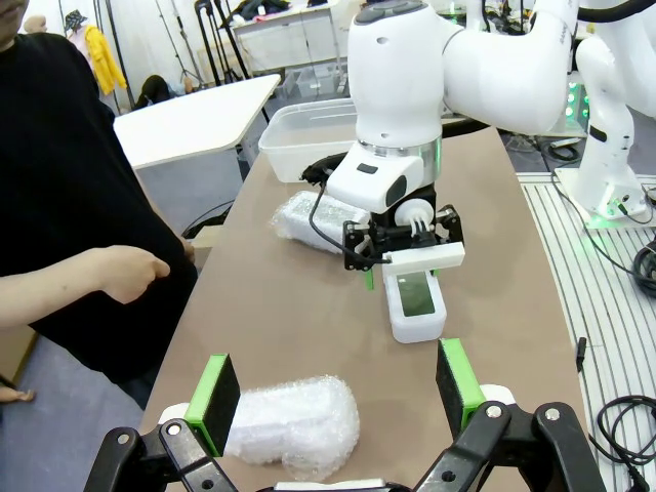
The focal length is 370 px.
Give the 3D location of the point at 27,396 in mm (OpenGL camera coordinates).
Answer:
(-1731, -821, -1496)

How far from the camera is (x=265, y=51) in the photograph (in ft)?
12.519

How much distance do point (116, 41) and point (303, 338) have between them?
4.906 metres

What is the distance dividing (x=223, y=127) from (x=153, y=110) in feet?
2.034

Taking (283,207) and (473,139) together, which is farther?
(473,139)

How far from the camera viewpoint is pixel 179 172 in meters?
2.890

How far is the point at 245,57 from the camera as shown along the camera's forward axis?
12.701 ft

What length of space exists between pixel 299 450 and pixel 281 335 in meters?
0.207

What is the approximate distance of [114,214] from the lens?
52.8 cm

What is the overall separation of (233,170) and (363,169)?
2.578m

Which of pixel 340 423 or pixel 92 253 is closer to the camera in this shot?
pixel 340 423

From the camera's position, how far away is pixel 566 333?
43.7 centimetres

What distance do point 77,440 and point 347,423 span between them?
5.793ft

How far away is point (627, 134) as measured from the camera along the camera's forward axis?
58.5 cm

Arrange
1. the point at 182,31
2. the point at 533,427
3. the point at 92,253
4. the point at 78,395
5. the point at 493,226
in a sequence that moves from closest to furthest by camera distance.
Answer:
1. the point at 533,427
2. the point at 92,253
3. the point at 493,226
4. the point at 78,395
5. the point at 182,31

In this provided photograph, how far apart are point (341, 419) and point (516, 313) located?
0.295 metres

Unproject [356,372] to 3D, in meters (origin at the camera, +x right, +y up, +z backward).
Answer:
(0.033, -0.156, -0.467)

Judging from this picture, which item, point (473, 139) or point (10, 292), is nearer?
point (10, 292)

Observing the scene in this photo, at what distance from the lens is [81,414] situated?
1.451 meters

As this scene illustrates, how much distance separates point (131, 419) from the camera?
1422 millimetres

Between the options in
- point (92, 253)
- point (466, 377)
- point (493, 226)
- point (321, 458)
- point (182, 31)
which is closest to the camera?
point (466, 377)

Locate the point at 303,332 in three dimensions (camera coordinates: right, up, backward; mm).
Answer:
(-38, -115, -524)

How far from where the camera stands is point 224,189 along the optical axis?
8.467 ft
